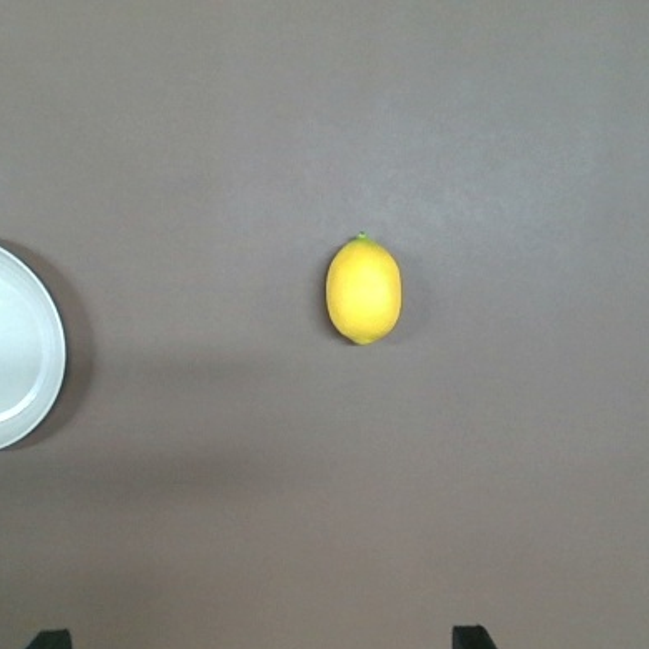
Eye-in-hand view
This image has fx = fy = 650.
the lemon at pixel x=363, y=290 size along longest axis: 93 millimetres
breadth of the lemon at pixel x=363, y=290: 61 millimetres
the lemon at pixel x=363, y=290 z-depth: 531 millimetres
